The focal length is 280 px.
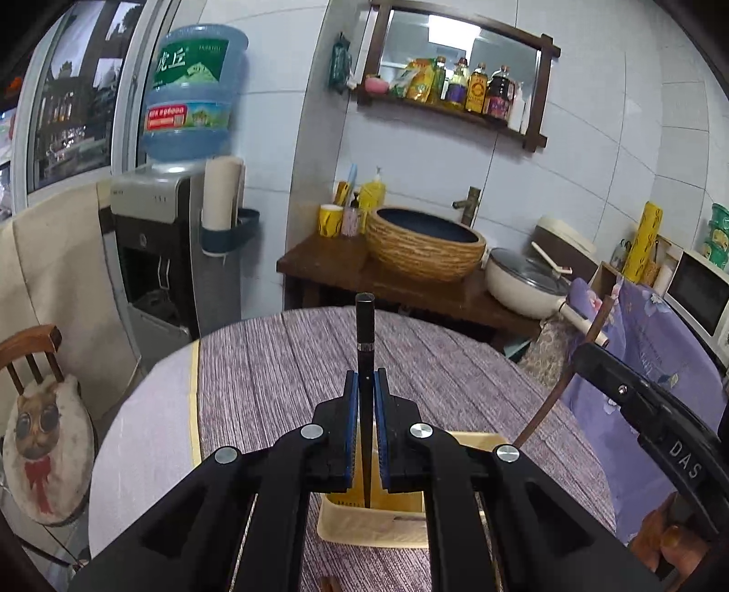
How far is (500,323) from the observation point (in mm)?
714

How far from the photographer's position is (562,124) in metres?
0.74

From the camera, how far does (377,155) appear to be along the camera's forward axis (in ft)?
3.21

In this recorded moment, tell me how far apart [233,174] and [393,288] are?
488mm

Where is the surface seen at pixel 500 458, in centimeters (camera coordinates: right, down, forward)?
(3.7, 4.2, 6.2)

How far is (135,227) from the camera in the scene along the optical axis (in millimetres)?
523

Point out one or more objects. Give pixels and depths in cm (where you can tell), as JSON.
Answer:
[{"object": "purple striped cloth", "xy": [283, 374], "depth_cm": 40.8}, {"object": "lidded cream pot", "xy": [524, 283], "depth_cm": 65.7}, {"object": "woven basin", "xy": [424, 242], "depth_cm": 68.7}, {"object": "cream plastic utensil holder", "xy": [387, 524], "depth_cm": 15.2}, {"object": "water dispenser", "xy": [182, 182]}, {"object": "cat cushion", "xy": [41, 433]}]

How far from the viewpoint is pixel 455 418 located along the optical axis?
1.287 feet

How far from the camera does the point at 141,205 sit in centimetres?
48.3

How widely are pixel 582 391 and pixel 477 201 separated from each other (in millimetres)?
745

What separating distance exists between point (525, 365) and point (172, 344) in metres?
1.08

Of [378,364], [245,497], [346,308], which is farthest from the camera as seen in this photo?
[346,308]

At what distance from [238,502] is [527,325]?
0.82 meters

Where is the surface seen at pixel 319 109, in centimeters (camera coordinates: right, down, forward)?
(-13.9, -59.4, 68.8)

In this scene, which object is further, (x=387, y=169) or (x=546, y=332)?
(x=387, y=169)

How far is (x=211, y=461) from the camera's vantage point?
0.06m

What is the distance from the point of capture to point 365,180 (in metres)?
1.03

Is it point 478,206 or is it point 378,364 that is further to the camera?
point 478,206
